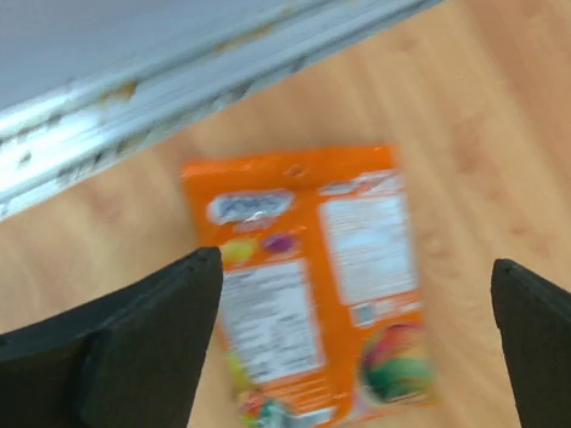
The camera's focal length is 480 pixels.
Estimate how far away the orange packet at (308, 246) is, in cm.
28.4
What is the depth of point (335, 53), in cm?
32.2
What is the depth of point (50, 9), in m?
0.231
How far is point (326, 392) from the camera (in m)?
0.269
